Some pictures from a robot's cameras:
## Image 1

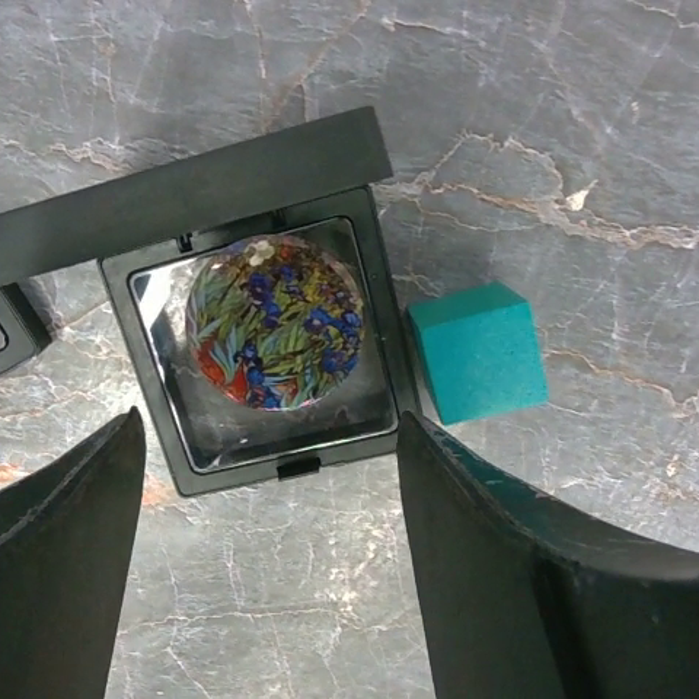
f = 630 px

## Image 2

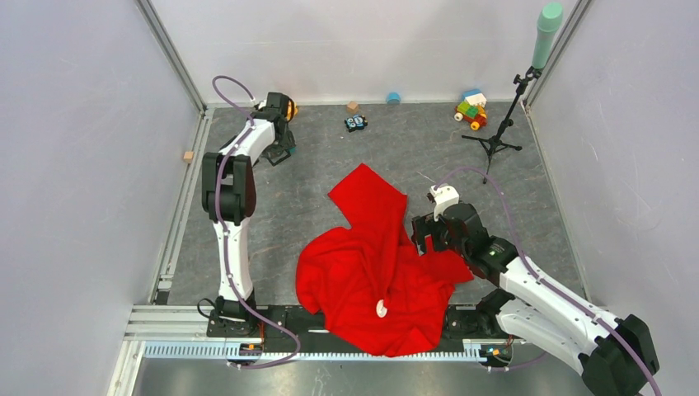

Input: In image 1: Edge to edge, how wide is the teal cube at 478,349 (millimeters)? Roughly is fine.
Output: 26
